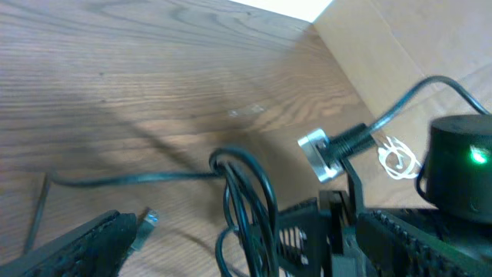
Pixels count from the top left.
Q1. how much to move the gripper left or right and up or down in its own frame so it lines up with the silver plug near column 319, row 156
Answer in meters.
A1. right 0.056m, down 0.025m

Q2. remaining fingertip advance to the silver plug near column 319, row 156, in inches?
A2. approx. 3.8in

